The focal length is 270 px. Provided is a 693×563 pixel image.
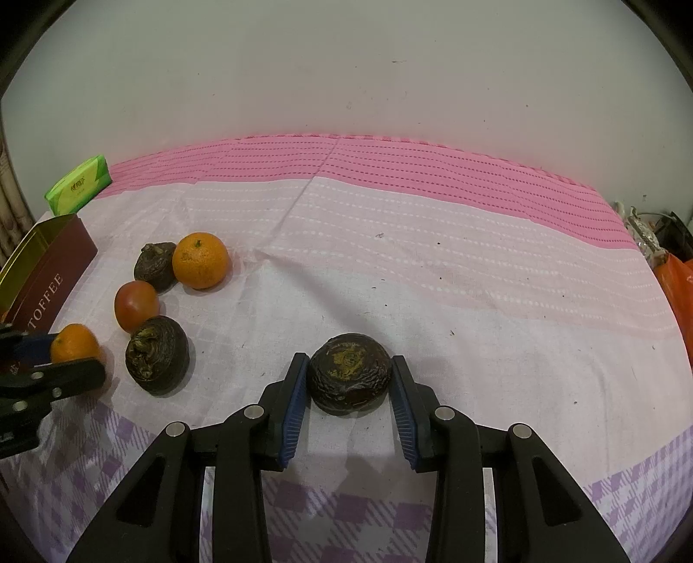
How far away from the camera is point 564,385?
115mm

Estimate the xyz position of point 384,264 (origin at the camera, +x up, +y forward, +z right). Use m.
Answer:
(0.019, 0.171, 0.024)

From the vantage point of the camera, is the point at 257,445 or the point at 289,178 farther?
the point at 289,178

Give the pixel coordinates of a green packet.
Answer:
[80,186]

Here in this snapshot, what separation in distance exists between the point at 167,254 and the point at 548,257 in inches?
12.00

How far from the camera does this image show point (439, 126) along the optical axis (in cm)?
30.3

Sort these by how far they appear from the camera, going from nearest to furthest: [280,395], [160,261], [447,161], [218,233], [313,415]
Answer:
[280,395] → [313,415] → [160,261] → [218,233] → [447,161]

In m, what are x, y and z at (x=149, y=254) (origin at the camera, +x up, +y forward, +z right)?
(0.027, 0.147, -0.137)

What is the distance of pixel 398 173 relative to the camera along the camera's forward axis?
0.261m

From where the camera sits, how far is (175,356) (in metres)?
0.109

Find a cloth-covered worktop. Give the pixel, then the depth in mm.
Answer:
(389,269), 169 mm

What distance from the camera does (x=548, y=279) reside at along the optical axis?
171 millimetres

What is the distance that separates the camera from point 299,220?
0.199 m

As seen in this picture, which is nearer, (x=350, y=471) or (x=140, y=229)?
(x=350, y=471)

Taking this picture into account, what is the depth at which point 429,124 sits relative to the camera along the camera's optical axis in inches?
11.98

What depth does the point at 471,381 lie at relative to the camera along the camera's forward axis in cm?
12.2

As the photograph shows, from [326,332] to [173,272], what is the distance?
0.349 feet

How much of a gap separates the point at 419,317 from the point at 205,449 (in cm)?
12.3
